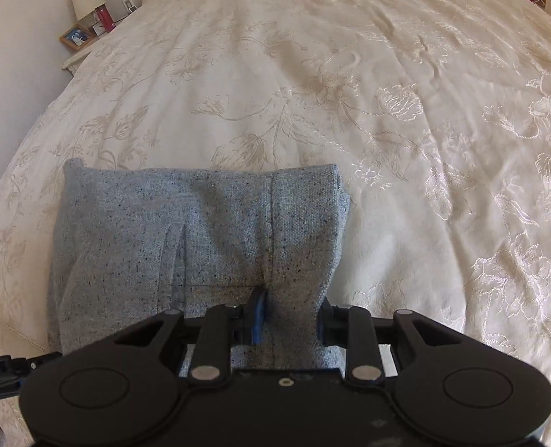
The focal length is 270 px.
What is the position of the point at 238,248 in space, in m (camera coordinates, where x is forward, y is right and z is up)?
(0.150, -0.021, -0.014)

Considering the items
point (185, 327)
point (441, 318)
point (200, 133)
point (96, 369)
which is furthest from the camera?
point (200, 133)

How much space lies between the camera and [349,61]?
11.55 inches

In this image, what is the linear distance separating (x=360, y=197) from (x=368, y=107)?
11.1 cm

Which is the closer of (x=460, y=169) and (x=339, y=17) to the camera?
(x=460, y=169)

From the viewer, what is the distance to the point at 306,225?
13.9cm

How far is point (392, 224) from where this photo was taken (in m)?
0.189

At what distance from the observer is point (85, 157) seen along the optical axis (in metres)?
0.319

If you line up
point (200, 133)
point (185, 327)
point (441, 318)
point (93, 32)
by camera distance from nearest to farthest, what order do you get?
point (185, 327) < point (441, 318) < point (200, 133) < point (93, 32)

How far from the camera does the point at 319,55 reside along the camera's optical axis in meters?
0.311

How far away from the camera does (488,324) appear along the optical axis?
139mm

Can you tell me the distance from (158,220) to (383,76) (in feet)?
0.926

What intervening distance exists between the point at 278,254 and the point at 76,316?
15.4 cm

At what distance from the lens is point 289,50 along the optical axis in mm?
335

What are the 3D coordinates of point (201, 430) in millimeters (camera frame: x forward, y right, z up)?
(38, -14, -38)

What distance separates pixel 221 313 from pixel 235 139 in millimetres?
207

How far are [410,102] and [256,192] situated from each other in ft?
0.681

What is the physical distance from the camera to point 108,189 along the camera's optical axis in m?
0.193

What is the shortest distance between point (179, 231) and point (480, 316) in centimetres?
21.2

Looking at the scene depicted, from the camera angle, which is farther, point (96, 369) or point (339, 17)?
point (339, 17)

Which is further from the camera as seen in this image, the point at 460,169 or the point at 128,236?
the point at 460,169

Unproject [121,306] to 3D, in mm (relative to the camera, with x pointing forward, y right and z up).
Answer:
(148, -98, -52)

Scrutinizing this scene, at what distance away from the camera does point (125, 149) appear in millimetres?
297
